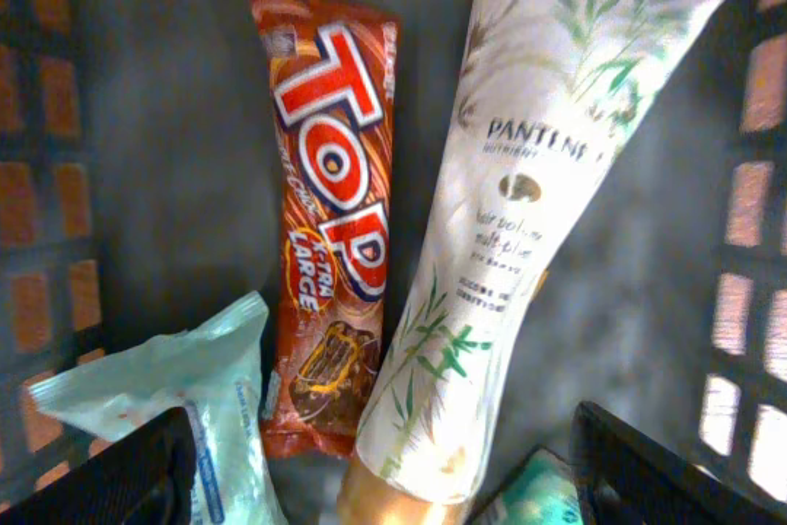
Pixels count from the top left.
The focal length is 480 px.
Where do I need to move, side to side and up and down, to be pointing at the wrapper at 330,41? Answer: Depth aside, aligning with the wrapper at 330,41 needs a move of 1.8 cm left and 7.0 cm up.
Where do I need to move, side to side and up and down, to be pointing at the Pantene tube at 569,64? Answer: Depth aside, aligning with the Pantene tube at 569,64 needs a move of 5.5 cm right and 6.4 cm up.
Does the end effector need a leftward or rightward shift to align with the teal packet at 190,371? Answer: Compared with the jaws, the teal packet at 190,371 is off to the left.
The teal packet at 190,371: still ahead of the fingertips after they advance 5 cm in the direction they face? (Y/N) Answer: Y
How far must I push the gripper forward so the fingertips line up with the Pantene tube at 569,64? Answer: Looking down the gripper's axis, the fingertips are behind the Pantene tube at 569,64 by 7.9 cm.
How far forward, along the gripper's axis, is the wrapper at 330,41 from the tips of the jaws? Answer: In the gripper's forward direction, the gap from the tips to the wrapper at 330,41 measures 10.4 cm.
